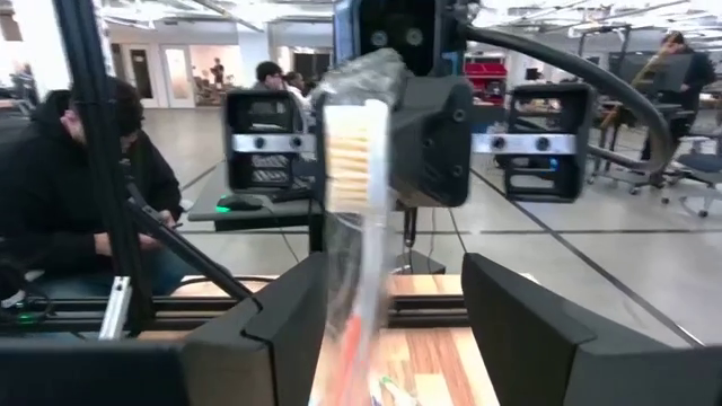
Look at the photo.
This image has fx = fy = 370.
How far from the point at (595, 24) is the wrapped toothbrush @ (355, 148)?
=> 19.5 ft
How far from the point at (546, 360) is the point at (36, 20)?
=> 14.6 ft
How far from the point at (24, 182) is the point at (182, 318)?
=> 2.5 ft
